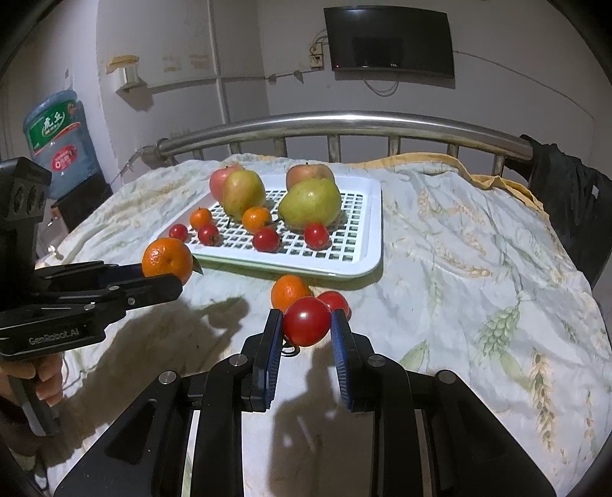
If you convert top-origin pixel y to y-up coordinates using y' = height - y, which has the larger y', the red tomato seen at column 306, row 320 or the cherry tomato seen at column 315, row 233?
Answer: The cherry tomato
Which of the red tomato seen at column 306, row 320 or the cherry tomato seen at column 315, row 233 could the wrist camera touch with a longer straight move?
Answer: The cherry tomato
